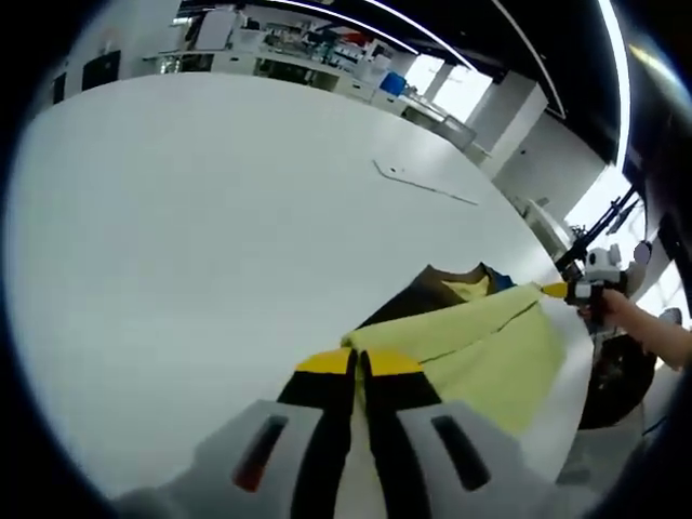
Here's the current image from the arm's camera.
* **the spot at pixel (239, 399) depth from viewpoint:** 9.8 centimetres.
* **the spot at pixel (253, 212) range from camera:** 19.3 centimetres.
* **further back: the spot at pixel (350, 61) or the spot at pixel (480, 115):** The spot at pixel (350, 61).
